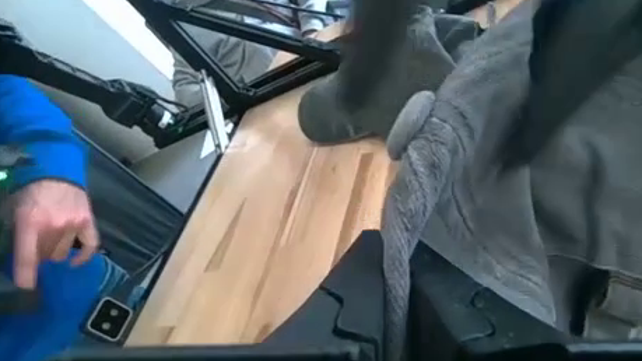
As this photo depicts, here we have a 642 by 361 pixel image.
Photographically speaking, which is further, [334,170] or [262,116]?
[262,116]

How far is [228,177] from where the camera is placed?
739mm

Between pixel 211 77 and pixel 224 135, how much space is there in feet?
0.35

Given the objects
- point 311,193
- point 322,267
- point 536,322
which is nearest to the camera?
point 536,322

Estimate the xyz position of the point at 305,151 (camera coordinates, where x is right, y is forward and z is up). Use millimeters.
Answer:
(-20, 637, 41)

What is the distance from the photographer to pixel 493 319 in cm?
6.3

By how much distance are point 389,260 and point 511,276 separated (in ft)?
0.21

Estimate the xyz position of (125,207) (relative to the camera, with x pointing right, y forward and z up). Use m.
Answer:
(-1.079, 2.560, -0.149)

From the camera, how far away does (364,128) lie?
554 millimetres

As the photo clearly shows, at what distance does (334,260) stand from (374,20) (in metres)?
0.34

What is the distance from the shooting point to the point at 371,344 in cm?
5.7

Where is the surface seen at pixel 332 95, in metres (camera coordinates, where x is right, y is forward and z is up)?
(0.016, 0.603, 0.113)

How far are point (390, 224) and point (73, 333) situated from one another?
632mm

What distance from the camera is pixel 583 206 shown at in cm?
15.7

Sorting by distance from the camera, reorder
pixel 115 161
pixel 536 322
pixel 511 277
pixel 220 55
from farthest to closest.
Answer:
pixel 115 161 → pixel 220 55 → pixel 511 277 → pixel 536 322

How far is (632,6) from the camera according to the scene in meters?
0.11

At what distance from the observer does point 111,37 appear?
2959mm

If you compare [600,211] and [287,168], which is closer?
[600,211]

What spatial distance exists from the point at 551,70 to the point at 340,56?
633mm

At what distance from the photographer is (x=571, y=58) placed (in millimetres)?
115

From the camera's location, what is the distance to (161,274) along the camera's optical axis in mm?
659

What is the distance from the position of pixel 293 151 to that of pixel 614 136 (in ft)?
1.73

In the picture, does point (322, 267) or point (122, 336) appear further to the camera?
point (122, 336)
